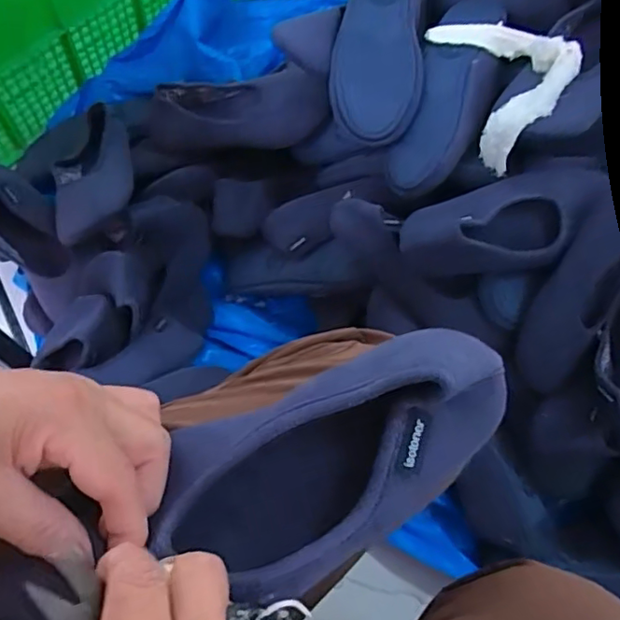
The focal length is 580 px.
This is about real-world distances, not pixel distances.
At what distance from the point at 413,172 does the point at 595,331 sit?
10.32 inches

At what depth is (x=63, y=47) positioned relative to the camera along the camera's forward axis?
34.91 inches

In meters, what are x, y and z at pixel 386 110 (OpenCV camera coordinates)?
(0.086, -0.226, 0.660)

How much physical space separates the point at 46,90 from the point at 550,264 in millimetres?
815

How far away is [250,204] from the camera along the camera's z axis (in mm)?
776

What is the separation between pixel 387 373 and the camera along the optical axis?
0.868 feet

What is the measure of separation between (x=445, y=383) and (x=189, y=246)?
1.946ft

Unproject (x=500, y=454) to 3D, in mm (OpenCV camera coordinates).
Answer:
(231, 175, 707)

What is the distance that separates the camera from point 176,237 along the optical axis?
30.20 inches

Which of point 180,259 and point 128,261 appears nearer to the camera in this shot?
point 128,261

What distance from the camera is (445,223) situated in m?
0.571

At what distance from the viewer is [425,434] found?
0.896ft

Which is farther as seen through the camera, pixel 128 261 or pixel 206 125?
pixel 206 125

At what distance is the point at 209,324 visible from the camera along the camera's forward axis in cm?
84.6

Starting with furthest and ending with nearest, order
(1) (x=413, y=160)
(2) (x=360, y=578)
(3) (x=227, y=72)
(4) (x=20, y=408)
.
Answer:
1. (3) (x=227, y=72)
2. (2) (x=360, y=578)
3. (1) (x=413, y=160)
4. (4) (x=20, y=408)

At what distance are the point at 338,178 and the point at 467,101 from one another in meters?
0.186

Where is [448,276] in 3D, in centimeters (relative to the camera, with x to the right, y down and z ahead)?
(15.3, -3.7, 64.1)

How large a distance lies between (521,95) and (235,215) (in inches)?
14.71

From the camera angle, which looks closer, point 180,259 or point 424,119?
point 424,119

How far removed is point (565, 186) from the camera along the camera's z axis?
626 millimetres

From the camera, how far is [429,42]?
66.0cm

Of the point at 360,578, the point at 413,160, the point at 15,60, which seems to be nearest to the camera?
the point at 413,160
